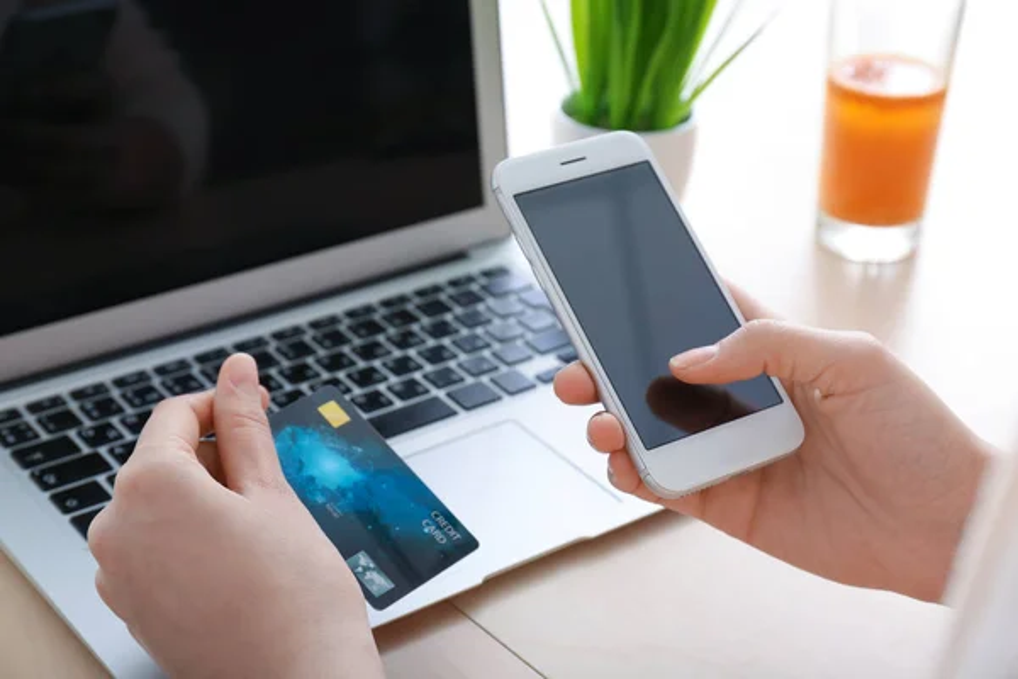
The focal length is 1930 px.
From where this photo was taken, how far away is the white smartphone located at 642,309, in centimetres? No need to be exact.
73 cm

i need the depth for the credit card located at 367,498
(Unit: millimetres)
721 mm

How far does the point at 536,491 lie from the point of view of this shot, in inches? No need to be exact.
29 in

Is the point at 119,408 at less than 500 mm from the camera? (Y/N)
N

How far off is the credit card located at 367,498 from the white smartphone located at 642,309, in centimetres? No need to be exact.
13 cm

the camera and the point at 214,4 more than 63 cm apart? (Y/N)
Y

